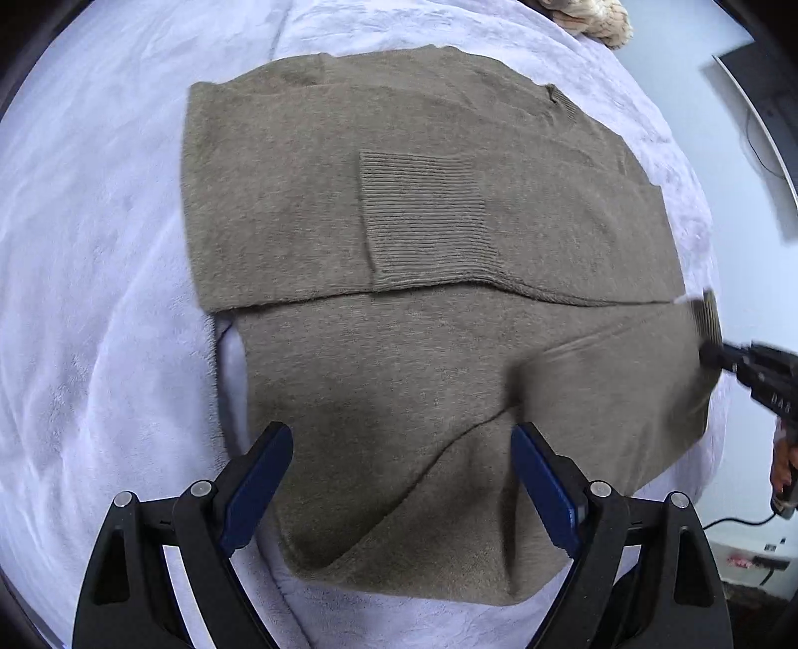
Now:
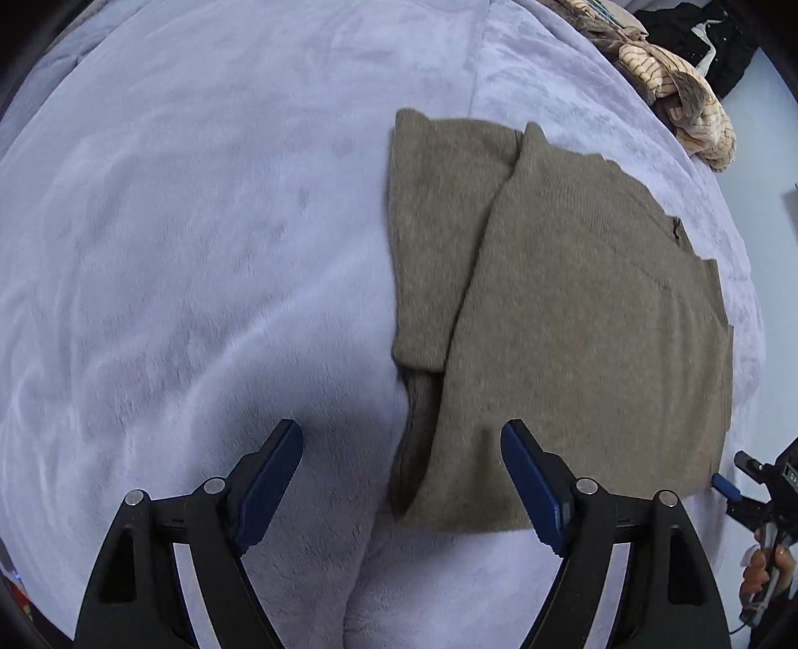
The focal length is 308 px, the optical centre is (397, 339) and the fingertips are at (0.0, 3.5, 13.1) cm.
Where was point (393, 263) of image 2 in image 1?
[185, 225]
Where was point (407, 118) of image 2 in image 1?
[192, 92]
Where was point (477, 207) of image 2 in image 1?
[267, 140]
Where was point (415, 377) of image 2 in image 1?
[237, 318]
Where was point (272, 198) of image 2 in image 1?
[104, 216]
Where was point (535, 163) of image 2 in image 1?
[337, 75]
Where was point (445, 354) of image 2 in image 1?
[250, 287]
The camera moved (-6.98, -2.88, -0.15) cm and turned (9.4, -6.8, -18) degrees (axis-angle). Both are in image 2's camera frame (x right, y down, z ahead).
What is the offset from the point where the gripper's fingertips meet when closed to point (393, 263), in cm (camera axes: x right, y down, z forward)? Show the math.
Match in image 1: (185, 225)
Lens distortion: too large to triangulate
Estimated depth ≈ 15.7 cm
Right of the camera = (x - centre x) * depth / focal length = (393 - 397) * 15.7 / 308 = -0.2 cm
Down from the camera = (y - centre y) * depth / focal length = (263 - 339) * 15.7 / 308 = -3.9 cm
Offset = (right, down, depth) - fingertips = (-0.2, -3.9, 15.7) - (0.0, 3.5, 13.1) = (-0.2, -7.4, 2.6) cm
Between the fingers? no
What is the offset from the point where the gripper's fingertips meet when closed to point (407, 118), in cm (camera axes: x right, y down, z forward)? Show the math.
Match in image 1: (192, 92)
Lens distortion: too large to triangulate
Estimated depth ≈ 17.0 cm
Right of the camera ≈ 0.7 cm
Down from the camera ≈ -15.1 cm
Offset = (right, down, depth) - fingertips = (0.7, -15.1, 17.0) - (0.0, 3.5, 13.1) = (0.7, -18.6, 3.9) cm
Between the fingers? no
